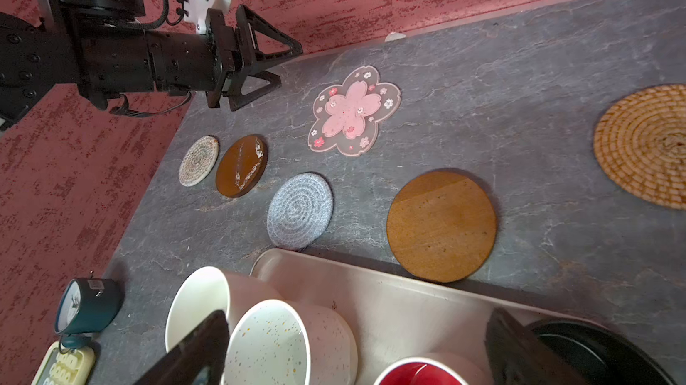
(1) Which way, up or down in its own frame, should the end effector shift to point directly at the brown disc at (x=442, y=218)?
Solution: Down.
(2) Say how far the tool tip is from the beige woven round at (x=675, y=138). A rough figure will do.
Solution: 0.31 metres.
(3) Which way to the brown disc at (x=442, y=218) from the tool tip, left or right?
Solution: Right.
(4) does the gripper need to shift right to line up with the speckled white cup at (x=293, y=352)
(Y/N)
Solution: N.
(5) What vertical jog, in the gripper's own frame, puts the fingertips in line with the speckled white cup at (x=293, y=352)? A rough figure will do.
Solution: Down: 0.21 metres.
